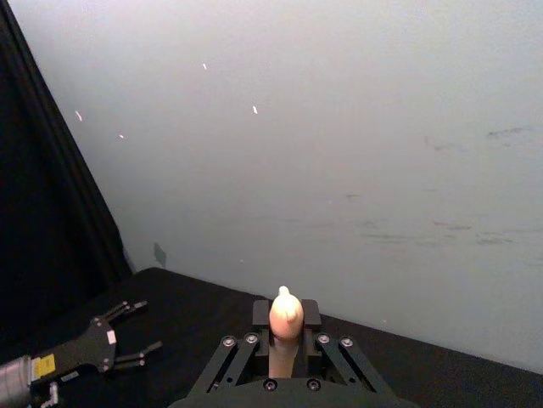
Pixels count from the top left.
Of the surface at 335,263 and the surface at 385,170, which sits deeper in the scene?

the surface at 335,263

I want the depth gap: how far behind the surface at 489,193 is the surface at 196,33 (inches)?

6.5 in

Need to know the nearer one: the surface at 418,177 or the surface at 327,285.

the surface at 418,177

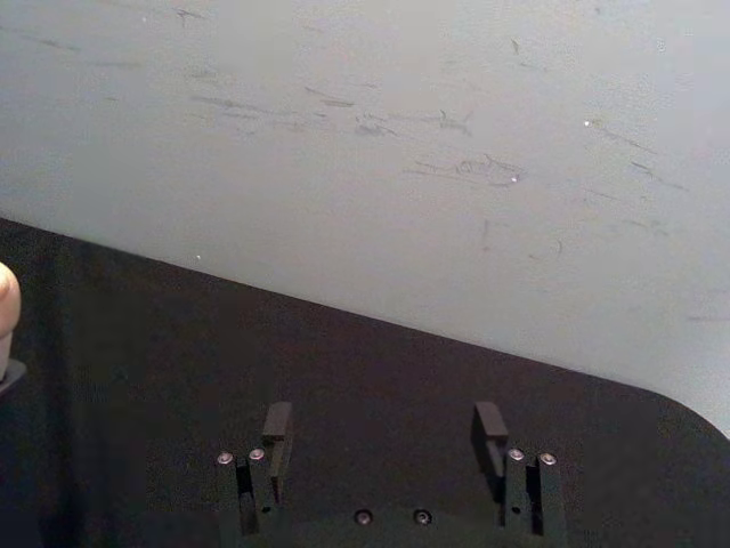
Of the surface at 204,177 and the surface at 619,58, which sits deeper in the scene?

the surface at 204,177

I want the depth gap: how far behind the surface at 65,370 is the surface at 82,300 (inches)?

2.5 in

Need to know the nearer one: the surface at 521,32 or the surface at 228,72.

the surface at 521,32

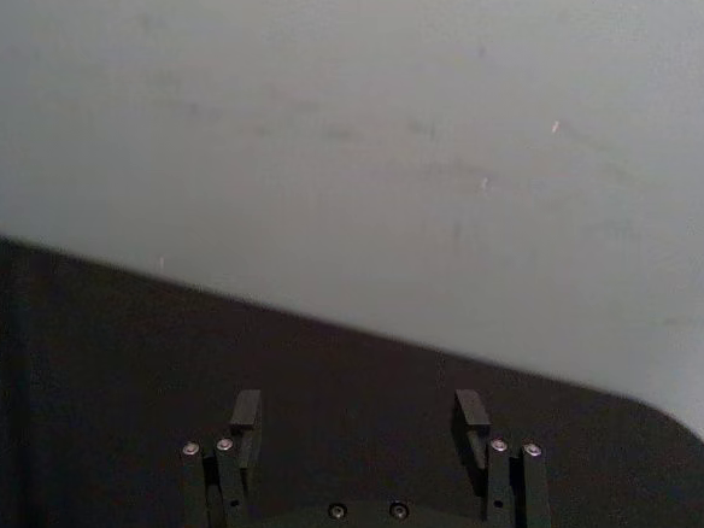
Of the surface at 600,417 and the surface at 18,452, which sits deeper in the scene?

the surface at 600,417

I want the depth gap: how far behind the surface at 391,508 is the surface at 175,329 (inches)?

10.5 in

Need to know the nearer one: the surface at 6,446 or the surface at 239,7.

the surface at 6,446

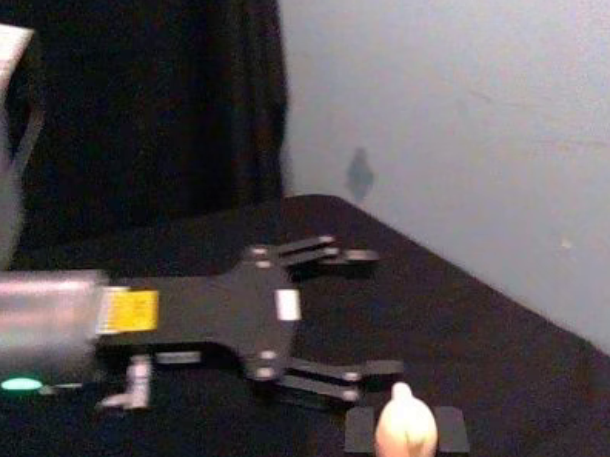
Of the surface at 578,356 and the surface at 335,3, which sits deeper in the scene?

the surface at 335,3

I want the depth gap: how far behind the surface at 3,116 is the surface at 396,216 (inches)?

20.3 in

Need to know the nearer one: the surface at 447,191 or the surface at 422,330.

the surface at 422,330

